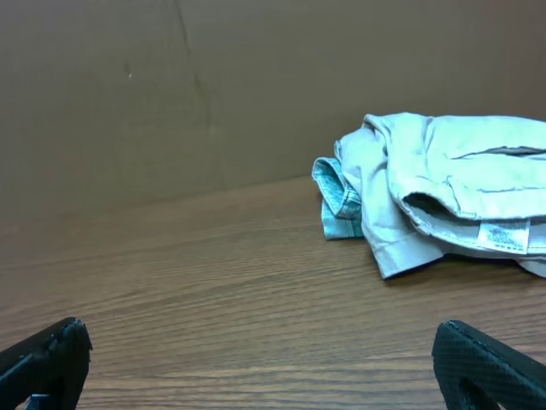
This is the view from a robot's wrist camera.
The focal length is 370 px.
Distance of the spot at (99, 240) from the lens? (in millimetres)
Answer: Approx. 568 mm
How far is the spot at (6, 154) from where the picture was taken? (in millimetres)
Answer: Approx. 614 mm
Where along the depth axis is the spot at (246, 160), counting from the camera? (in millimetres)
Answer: Approx. 621 mm
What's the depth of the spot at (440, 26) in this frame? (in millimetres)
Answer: Approx. 520 mm
